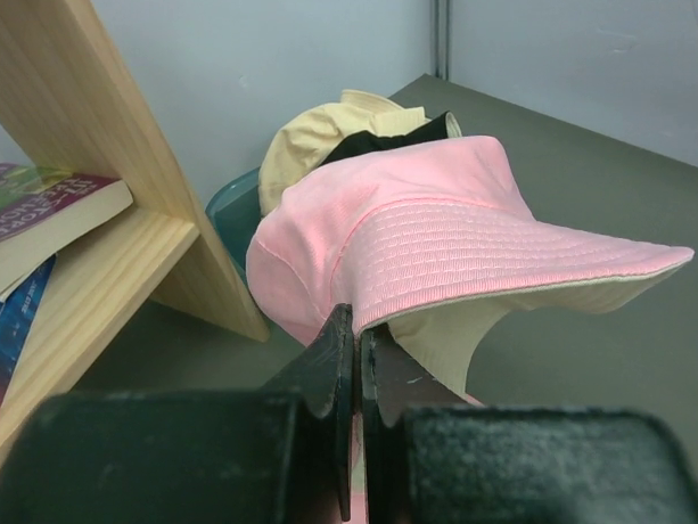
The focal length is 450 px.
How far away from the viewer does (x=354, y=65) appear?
779 mm

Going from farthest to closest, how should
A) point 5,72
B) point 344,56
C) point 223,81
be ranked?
point 344,56, point 223,81, point 5,72

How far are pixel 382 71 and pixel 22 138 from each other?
604mm

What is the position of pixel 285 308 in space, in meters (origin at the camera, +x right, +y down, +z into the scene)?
(-0.028, 0.020, 0.199)

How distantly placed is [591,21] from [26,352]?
0.81m

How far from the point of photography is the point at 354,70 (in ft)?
2.57

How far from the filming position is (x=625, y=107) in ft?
2.27

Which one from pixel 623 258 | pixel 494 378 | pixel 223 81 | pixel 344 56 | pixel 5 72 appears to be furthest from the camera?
pixel 344 56

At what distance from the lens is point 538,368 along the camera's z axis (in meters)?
0.48

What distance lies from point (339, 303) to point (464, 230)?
0.05 metres

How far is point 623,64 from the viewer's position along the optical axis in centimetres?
65.8

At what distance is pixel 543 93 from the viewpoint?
0.79 meters

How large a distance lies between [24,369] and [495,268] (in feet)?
1.13

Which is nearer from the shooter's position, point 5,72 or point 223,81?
point 5,72

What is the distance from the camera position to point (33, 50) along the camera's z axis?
30.4 centimetres

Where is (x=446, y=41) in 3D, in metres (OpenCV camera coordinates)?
(0.194, -0.436, 0.868)

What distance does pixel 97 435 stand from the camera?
0.03 m

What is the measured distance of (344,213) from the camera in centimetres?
17.4

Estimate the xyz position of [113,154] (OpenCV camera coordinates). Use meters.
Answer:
(-0.194, -0.088, 0.365)

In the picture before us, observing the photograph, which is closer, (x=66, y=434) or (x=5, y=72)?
(x=66, y=434)

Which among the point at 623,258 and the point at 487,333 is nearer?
the point at 623,258

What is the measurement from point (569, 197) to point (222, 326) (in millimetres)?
519

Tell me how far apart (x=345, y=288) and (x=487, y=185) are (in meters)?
0.08
